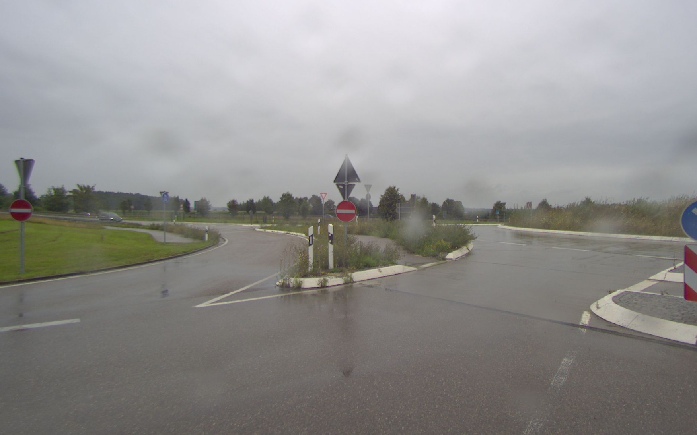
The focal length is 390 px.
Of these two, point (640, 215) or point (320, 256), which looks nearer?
point (640, 215)

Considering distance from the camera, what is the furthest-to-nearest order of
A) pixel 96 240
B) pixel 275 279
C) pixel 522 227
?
1. pixel 522 227
2. pixel 96 240
3. pixel 275 279

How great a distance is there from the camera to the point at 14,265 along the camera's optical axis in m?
11.7

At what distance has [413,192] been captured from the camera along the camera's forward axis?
4252 cm

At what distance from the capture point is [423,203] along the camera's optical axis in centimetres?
7154

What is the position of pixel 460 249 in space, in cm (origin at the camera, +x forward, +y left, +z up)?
(1432, -412, -112)

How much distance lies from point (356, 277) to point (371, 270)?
530 millimetres

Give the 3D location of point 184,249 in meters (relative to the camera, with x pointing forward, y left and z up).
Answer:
(17.85, 7.40, -1.37)

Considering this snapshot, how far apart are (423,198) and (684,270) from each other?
67475mm

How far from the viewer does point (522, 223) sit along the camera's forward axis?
100ft

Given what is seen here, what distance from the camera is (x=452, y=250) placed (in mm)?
13720

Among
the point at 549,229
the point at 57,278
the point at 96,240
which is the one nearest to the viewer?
the point at 57,278

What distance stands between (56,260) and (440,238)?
12.9m

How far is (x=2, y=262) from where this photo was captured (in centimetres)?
1201

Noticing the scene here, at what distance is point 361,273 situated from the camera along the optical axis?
30.9 ft

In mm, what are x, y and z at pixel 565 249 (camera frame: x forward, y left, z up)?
(13913, -7784, -1107)

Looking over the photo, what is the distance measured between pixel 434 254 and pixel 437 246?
402 mm

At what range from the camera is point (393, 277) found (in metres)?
10.4

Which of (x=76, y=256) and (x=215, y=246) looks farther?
(x=215, y=246)

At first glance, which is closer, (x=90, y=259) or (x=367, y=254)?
(x=367, y=254)

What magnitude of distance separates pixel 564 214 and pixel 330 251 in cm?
2320

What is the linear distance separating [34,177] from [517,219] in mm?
30785

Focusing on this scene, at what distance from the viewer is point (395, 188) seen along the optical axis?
60.1 m
